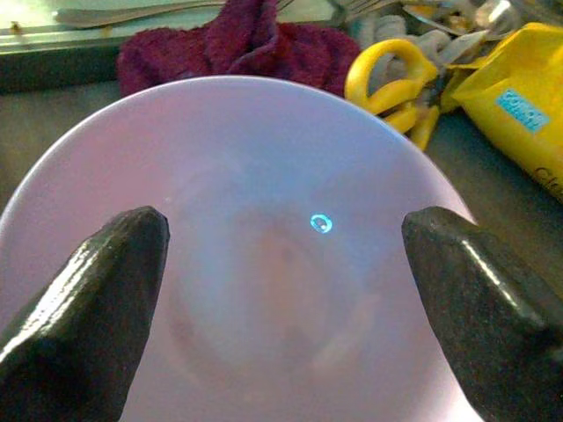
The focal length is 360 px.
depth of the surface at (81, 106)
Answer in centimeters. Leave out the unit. 20.4
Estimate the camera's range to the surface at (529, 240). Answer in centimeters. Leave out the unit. 20.2
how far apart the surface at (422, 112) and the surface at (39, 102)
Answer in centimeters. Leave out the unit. 21.7
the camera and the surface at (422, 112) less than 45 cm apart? Yes
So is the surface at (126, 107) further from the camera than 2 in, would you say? Yes
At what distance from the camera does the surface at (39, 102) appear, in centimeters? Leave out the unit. 20.1
